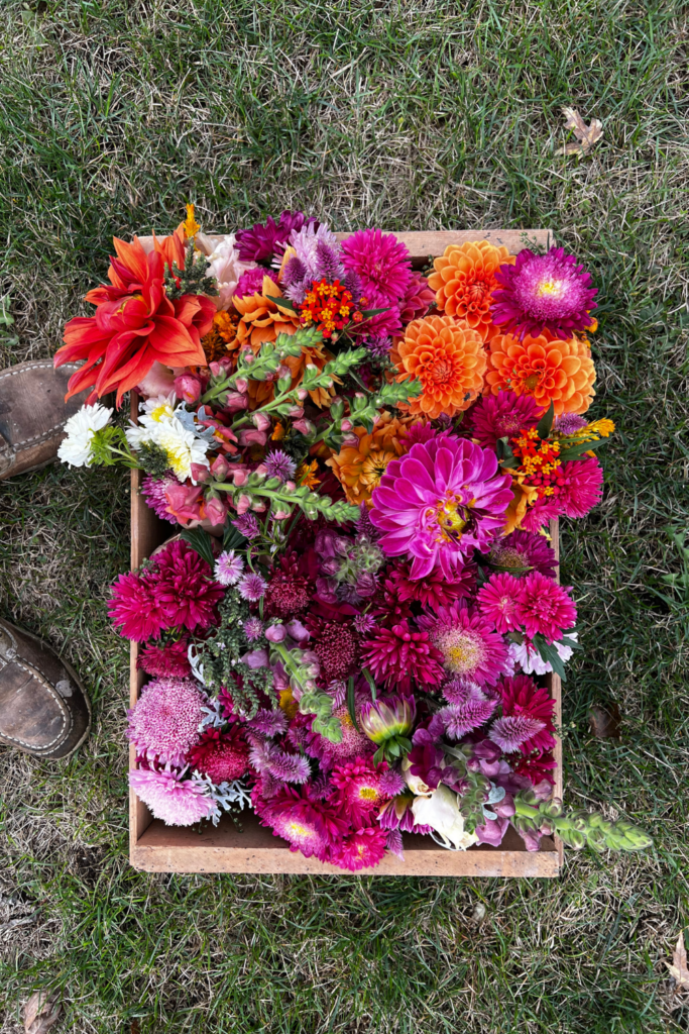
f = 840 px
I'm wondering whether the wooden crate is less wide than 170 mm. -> No
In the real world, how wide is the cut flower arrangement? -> ~348 mm
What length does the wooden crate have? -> ~528 mm
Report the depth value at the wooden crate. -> ~688 mm
